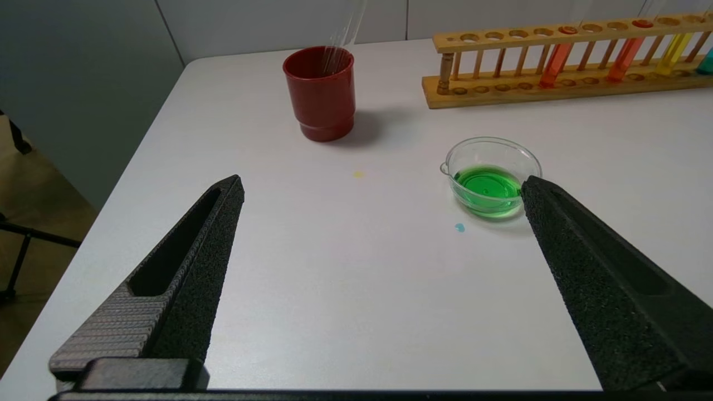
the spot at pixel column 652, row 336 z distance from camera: 7 centimetres.
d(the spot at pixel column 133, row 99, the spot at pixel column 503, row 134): 70 centimetres.
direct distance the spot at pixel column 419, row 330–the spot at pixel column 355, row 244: 10 centimetres.
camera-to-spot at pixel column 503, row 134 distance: 44 centimetres.
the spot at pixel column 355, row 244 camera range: 34 centimetres.
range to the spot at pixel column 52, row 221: 147 centimetres.
